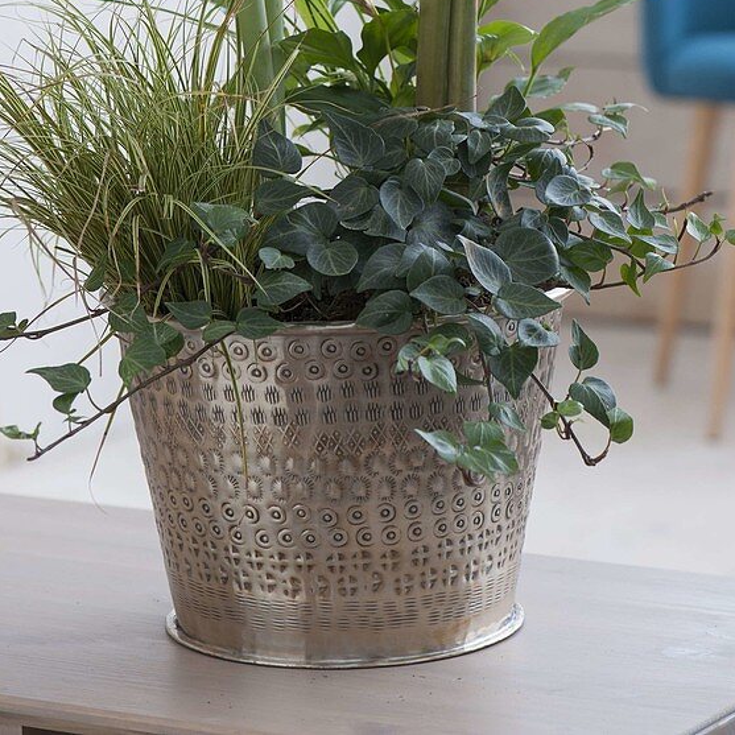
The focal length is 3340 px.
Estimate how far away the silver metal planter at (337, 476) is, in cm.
140.3
